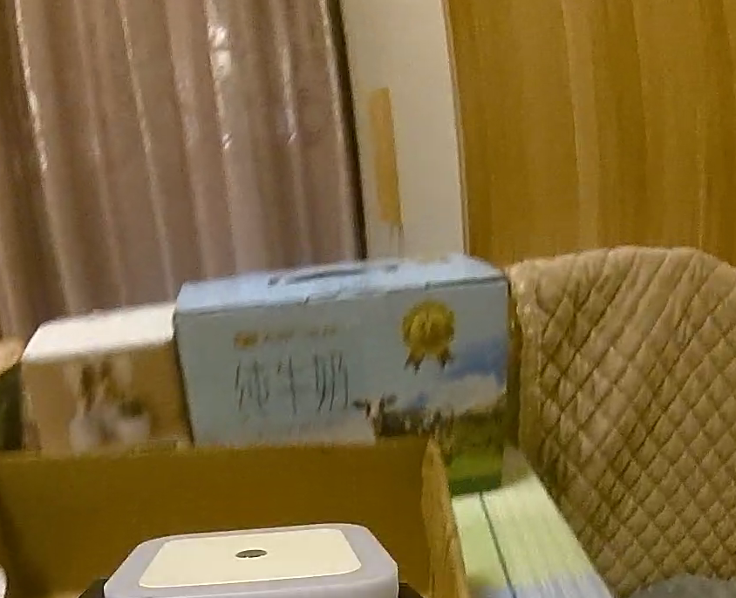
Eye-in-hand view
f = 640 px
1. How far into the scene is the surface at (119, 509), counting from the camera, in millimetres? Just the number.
414
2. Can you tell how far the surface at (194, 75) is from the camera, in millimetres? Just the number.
1359
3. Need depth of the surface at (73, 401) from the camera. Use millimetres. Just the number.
482
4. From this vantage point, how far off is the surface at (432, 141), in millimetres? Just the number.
763
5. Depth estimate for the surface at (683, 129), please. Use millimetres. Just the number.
679
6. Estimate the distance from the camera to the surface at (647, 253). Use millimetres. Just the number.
666
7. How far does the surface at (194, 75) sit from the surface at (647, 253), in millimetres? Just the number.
1059
